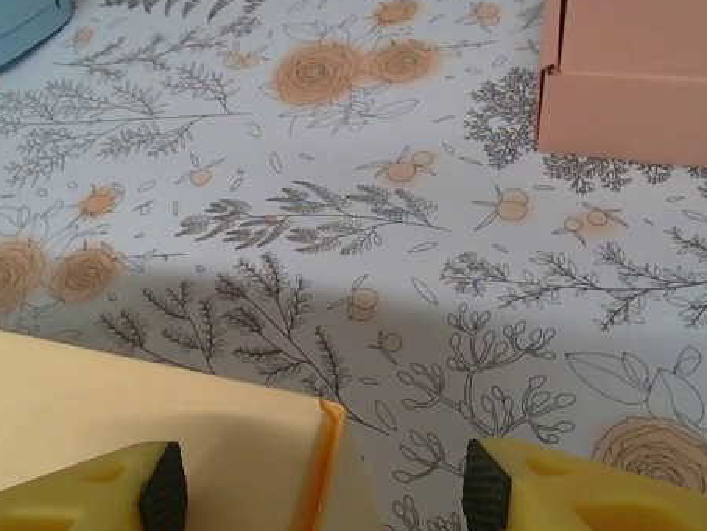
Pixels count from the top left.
What's the distance from my viewpoint to point (298, 337)?
Options: 42.5cm | 156.9cm | 81.6cm | 22.1cm
-> 22.1cm
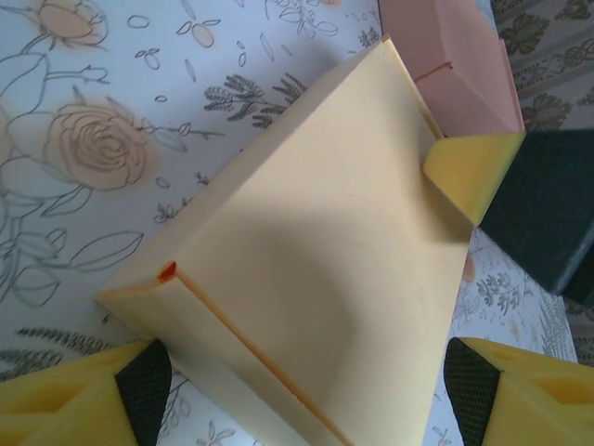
What's the distance from my viewpoint to point (218, 93)?
Options: 21.2cm | 14.1cm | 32.0cm
-> 14.1cm
